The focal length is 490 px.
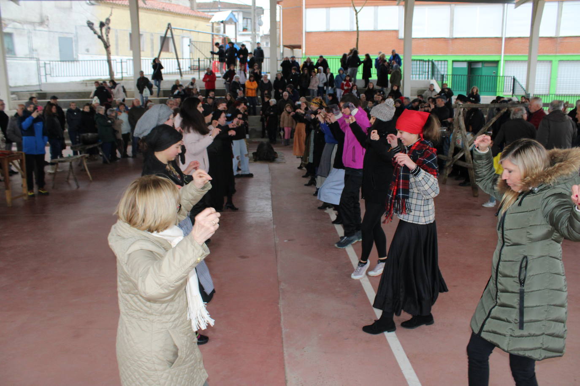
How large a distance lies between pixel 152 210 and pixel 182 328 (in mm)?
548

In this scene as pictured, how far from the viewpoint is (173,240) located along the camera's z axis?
7.54ft

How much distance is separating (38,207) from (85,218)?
141 cm

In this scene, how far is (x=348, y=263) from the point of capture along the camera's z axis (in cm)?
570

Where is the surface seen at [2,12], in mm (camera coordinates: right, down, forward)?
(-13904, -8742, 23922)

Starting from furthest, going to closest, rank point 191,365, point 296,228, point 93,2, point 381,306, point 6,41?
point 93,2 > point 6,41 > point 296,228 > point 381,306 > point 191,365

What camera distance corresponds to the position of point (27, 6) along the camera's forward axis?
2550cm

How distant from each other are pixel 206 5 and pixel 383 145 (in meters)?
59.8

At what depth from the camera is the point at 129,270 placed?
2023 millimetres

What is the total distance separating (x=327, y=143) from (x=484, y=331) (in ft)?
17.2

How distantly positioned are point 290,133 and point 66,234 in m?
10.7

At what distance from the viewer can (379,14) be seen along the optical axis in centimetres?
3269

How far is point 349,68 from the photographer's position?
20844 millimetres

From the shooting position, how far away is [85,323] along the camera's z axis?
4.32m

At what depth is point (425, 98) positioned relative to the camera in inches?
712

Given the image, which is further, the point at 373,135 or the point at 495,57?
the point at 495,57

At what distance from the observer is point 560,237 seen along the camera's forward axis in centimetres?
253

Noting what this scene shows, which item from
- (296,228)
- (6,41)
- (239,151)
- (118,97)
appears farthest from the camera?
(6,41)

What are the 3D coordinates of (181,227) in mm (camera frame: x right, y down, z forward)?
(-829, 263, 3789)

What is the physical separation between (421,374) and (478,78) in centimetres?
2937

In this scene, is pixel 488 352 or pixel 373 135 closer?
pixel 488 352

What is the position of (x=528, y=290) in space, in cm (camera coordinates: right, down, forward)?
(123, 50, 255)

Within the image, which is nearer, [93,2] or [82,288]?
[82,288]
